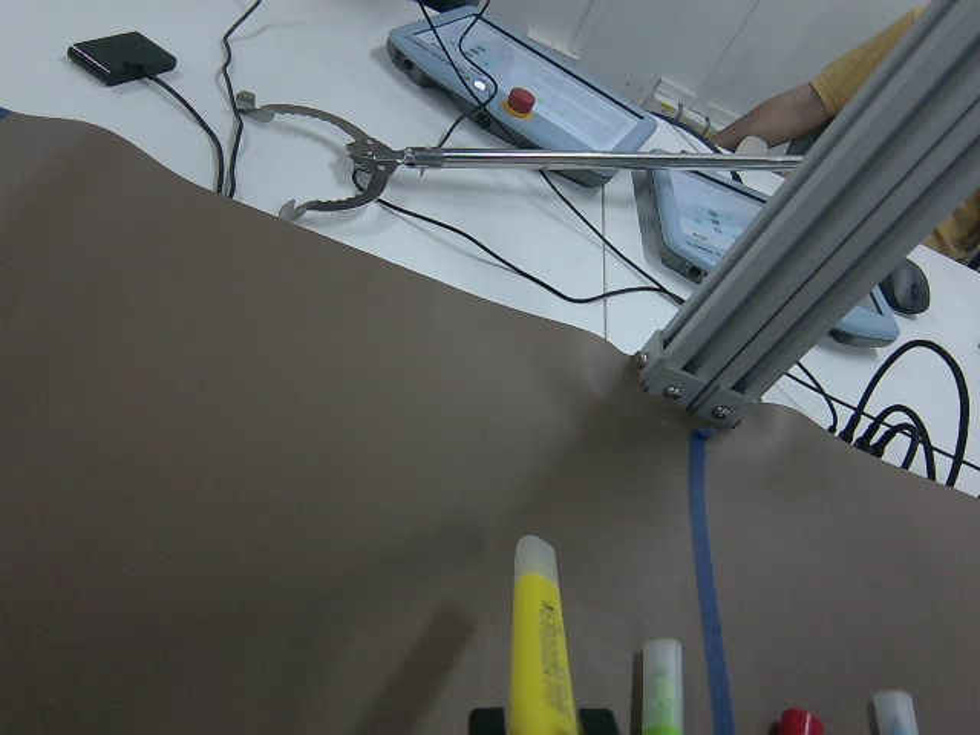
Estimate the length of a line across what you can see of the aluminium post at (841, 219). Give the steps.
Real size ≈ 6.6 cm
Edges: (790, 177), (895, 265)
Size in pixels = √((895 − 790)² + (265 − 177)²) = 137 px
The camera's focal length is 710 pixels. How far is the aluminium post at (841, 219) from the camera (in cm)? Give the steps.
Distance = focal length × real size / size in pixels = 710 × 6.6 / 137 = 34.2 cm
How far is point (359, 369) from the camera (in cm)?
33.9
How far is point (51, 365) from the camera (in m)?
0.277
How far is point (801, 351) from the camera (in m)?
0.379
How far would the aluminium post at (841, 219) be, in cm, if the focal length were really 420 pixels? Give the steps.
Distance = focal length × real size / size in pixels = 420 × 6.6 / 137 = 20.2 cm
